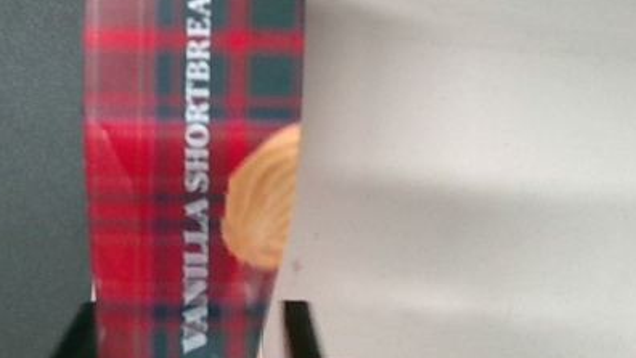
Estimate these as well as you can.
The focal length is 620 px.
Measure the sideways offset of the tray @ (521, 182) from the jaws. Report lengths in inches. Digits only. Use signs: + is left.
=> -4.5
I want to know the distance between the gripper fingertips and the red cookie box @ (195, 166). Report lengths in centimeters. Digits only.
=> 7.2
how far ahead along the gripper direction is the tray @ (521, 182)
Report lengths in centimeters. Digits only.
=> 6.3
